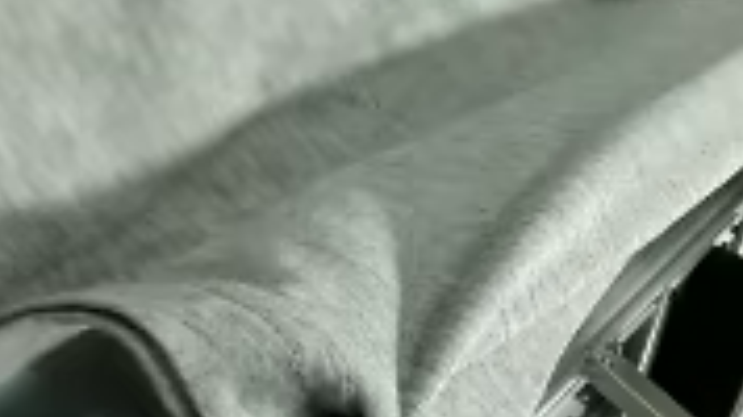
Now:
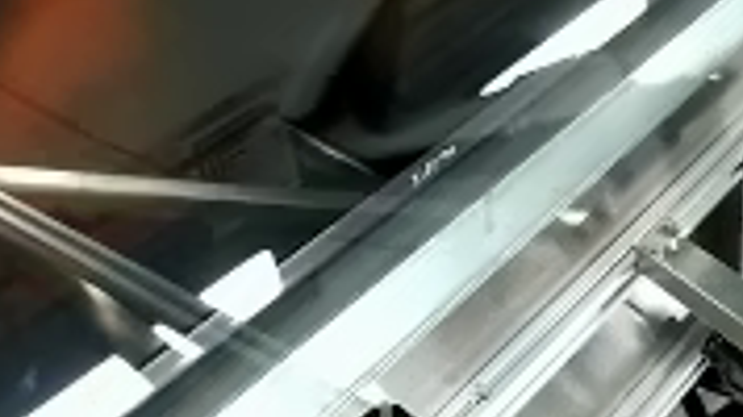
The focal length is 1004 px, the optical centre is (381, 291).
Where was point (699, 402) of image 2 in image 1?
out of view
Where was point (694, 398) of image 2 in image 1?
out of view
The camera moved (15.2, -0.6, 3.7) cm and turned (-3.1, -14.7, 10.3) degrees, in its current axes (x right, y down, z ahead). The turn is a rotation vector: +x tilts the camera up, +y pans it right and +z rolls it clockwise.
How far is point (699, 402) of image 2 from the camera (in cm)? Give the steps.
Same point in image 1: out of view, so can't triangulate
Estimated depth ≈ 71.6 cm
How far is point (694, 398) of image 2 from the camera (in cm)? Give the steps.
Same point in image 1: out of view, so can't triangulate
Estimated depth ≈ 71.0 cm
